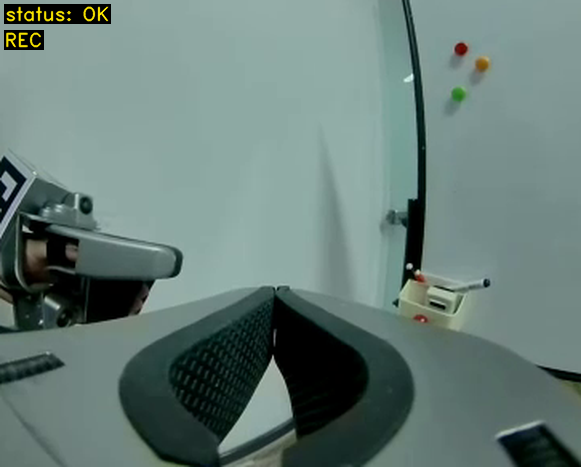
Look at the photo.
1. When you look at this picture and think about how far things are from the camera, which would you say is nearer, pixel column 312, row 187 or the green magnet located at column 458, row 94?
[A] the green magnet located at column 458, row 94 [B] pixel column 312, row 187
[A]
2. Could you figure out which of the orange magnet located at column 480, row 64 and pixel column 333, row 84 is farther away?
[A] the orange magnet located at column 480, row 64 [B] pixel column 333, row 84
[B]
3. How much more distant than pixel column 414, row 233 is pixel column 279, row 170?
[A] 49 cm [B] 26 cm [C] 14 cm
[B]
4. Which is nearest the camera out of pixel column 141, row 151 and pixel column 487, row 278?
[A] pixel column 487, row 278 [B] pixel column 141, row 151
[A]
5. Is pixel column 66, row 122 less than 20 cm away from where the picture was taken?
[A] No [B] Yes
[A]
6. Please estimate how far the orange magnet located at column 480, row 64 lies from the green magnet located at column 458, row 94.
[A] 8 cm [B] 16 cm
[A]
